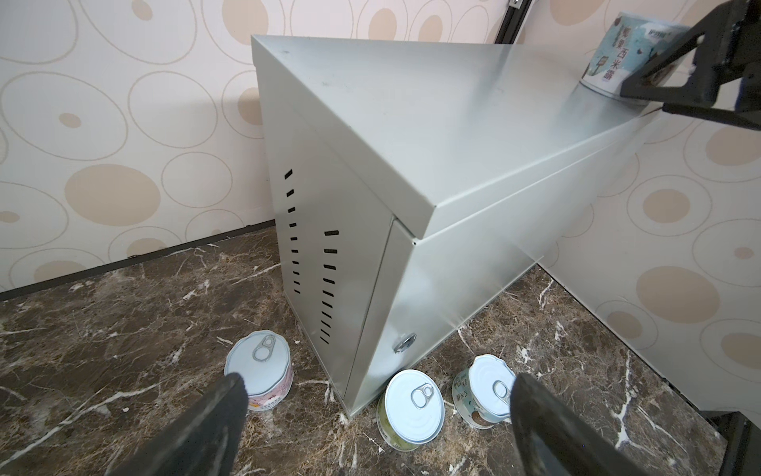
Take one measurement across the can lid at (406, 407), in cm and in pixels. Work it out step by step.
Actual size ~ 7.3 cm
Edge pixels: (386, 411), (443, 402)
Size in the image = sqrt((443 - 386)**2 + (411 - 402)**2) = 58 px
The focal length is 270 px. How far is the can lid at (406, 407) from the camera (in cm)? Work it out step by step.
Distance = focal length * actual size / size in the image = 270 * 7.3 / 58 = 34.0 cm
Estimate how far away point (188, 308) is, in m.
0.413
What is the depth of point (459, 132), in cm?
15.5
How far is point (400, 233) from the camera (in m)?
0.130
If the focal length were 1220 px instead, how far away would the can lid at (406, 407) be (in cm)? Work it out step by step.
Distance = focal length * actual size / size in the image = 1220 * 7.3 / 58 = 153.6 cm
